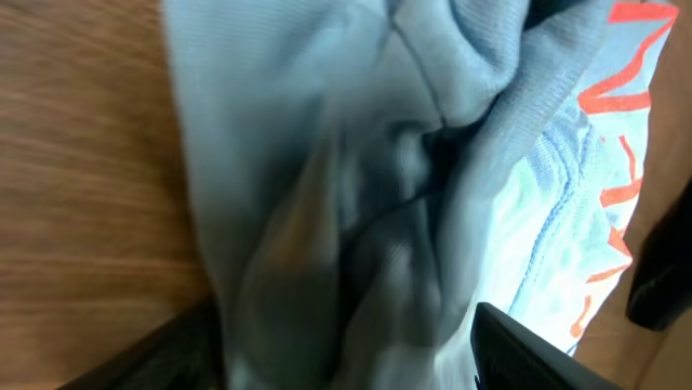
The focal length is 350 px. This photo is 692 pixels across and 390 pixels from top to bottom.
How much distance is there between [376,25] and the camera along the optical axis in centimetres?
7.9

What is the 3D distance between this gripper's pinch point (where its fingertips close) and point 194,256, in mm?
47

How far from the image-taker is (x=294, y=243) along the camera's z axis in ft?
0.268

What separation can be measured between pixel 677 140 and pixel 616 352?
1.029ft

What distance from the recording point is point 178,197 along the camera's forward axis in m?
0.095

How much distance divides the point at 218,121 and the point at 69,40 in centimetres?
3.3

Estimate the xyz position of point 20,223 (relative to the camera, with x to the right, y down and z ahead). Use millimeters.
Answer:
(-73, 6, 78)

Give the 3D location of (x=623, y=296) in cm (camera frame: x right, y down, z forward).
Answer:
(31.8, 11.5, 39.9)

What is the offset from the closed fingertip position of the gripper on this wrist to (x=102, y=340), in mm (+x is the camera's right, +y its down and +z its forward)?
(-66, 6, 0)

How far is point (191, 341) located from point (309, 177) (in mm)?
47

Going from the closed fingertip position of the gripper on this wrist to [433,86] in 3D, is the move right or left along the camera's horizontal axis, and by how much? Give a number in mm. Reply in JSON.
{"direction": "right", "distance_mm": 21}

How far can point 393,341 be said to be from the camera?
8.0 cm

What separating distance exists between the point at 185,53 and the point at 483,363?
10.2cm

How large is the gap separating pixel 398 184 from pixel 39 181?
82 millimetres

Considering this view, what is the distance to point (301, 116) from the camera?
8.3 cm

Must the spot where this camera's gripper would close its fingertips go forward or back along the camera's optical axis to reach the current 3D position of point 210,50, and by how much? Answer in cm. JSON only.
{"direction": "back", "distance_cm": 1.9}

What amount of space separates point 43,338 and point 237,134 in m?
0.071

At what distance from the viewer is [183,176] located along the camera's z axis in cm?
9.4

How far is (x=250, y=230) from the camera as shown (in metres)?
0.089

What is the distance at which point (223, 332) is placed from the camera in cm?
9.5

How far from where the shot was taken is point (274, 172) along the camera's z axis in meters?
0.086

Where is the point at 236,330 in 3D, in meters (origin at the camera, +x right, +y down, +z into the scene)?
(-0.027, 0.033, 0.087)
